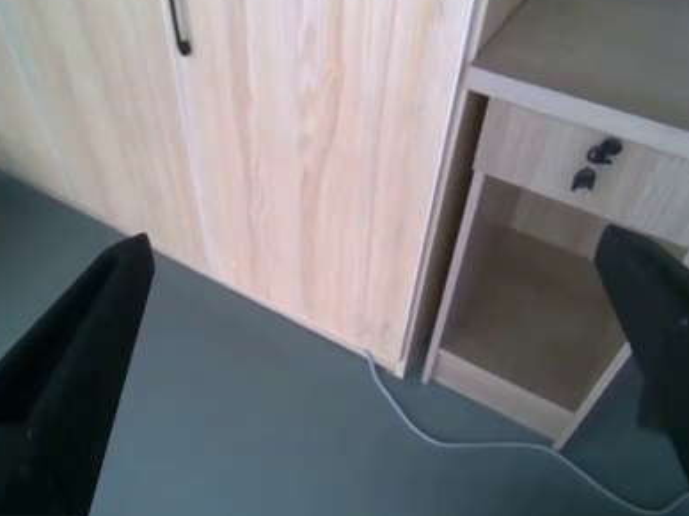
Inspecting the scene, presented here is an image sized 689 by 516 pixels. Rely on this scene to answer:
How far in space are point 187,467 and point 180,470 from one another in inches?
0.55

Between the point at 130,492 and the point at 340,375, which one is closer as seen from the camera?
the point at 130,492

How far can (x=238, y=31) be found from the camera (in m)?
0.81

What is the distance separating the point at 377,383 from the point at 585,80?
2.335 ft

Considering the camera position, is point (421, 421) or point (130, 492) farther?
point (421, 421)

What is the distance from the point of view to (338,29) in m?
0.74

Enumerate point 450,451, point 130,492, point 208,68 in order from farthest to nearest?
point 450,451 > point 130,492 > point 208,68

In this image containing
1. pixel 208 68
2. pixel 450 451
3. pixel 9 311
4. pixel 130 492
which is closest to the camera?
pixel 208 68

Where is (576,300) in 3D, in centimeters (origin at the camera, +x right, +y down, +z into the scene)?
(46.3, 8.8, 119.3)

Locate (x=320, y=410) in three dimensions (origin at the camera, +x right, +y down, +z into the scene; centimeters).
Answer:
(-4.9, 30.4, 114.5)

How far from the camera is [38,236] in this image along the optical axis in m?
1.36

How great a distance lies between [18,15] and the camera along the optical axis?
1.01 metres

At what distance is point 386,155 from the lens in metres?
0.83

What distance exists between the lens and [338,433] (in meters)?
1.11

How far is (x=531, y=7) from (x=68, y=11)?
71.9cm

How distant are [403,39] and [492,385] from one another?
67.7cm

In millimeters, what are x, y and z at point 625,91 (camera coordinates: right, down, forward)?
(314, -186, 675)

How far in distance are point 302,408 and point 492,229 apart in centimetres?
49.9

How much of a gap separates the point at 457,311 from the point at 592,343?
10.71 inches

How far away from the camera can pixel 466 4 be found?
652mm

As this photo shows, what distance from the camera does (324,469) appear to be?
1.07 metres

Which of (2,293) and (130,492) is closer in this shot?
(130,492)

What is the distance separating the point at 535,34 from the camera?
2.466 ft
